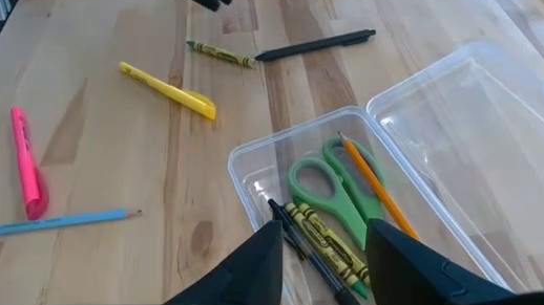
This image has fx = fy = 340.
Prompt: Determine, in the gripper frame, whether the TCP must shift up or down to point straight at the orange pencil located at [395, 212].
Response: The gripper should go down.

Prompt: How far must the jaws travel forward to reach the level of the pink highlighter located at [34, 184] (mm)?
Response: Close to 168 mm.

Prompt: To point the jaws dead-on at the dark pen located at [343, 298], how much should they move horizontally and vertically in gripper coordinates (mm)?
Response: You'd move 26 mm right and 103 mm down.

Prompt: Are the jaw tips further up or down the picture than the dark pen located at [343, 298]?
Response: The jaw tips are further up in the picture.

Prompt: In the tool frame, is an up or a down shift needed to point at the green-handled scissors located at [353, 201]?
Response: It's down in the gripper's frame.

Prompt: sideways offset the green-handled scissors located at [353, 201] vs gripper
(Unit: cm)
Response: It comes to 4.0 cm right.

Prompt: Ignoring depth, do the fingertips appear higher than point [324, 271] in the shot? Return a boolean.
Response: True.

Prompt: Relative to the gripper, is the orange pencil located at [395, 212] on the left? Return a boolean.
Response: False

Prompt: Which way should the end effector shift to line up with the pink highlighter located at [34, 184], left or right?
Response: Left, judging by the image.

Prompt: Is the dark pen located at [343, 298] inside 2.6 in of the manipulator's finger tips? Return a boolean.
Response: False

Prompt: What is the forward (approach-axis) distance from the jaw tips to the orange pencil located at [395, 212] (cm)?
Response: About 14.8 cm, forward only.

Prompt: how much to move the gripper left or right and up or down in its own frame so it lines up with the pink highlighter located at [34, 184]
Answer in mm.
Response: You'd move 227 mm left and 50 mm down.

